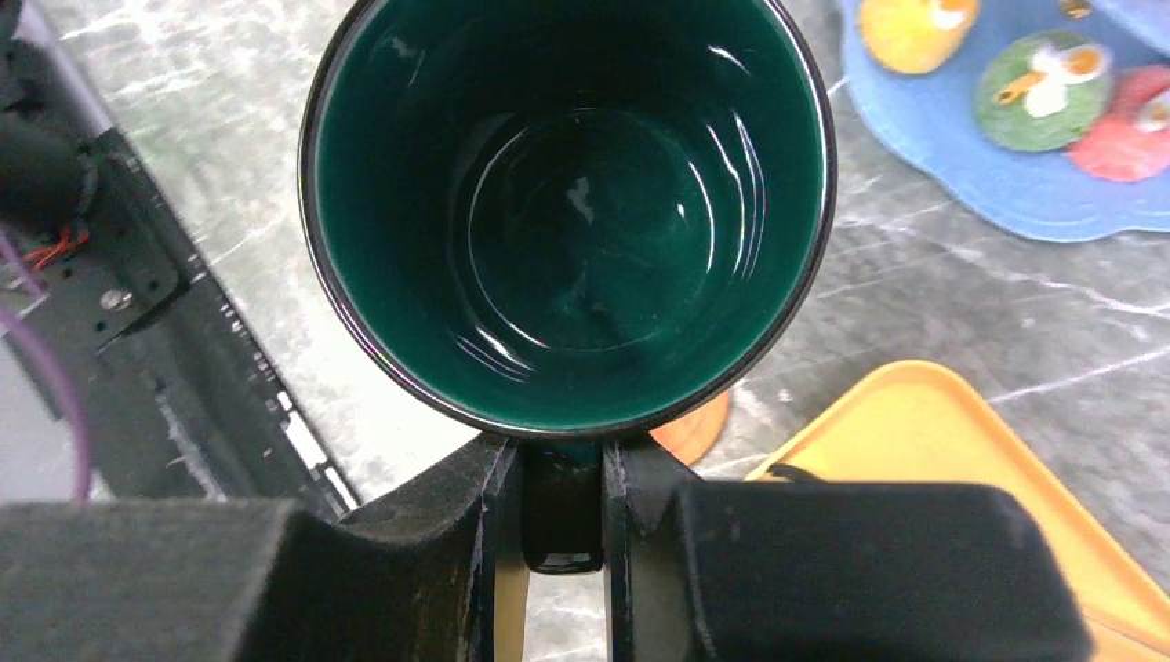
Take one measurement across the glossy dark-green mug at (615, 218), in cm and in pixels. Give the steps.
True size ≈ 8.8 cm
Edge pixels: (304, 218), (829, 218)
Size in the image = 829 - 304 = 525 px
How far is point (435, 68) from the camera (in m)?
0.12
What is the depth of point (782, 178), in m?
0.11
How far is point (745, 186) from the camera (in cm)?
13.2
